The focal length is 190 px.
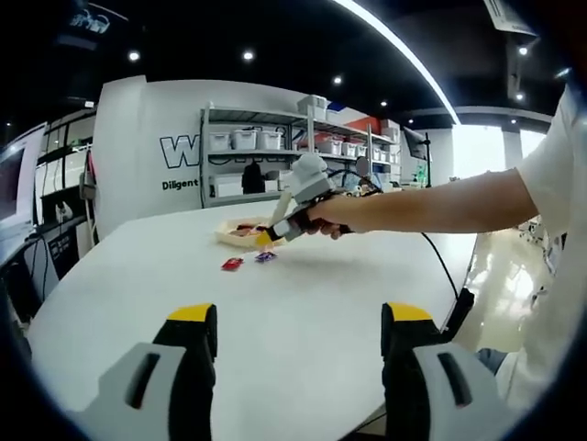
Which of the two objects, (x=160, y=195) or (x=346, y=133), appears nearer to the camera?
(x=160, y=195)

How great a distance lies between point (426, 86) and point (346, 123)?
7.043 feet

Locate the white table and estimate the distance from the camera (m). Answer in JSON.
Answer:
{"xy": [303, 285], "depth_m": 0.293}

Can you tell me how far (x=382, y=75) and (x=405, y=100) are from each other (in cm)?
135.7

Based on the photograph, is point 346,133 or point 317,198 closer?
point 317,198

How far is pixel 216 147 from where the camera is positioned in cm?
204.9

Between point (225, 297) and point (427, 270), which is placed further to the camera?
point (427, 270)

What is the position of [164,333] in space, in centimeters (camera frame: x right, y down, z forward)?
(-6.2, 5.3, 6.3)

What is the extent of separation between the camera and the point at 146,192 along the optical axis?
1985 millimetres

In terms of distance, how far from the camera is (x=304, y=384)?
0.400 feet

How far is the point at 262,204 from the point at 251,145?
1360 mm

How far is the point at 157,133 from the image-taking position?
6.314 ft

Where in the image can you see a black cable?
(448, 276)

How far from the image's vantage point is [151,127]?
184.1cm

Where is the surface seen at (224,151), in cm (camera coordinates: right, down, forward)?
(-84.1, -80.2, 201.6)

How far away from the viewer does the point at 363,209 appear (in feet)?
0.943

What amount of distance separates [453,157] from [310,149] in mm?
4422

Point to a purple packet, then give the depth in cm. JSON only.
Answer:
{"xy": [265, 256], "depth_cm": 39.1}

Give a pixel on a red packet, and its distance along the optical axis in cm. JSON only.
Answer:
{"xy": [232, 264], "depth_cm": 34.6}

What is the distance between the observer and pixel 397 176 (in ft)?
14.699

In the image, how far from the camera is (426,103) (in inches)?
133.85
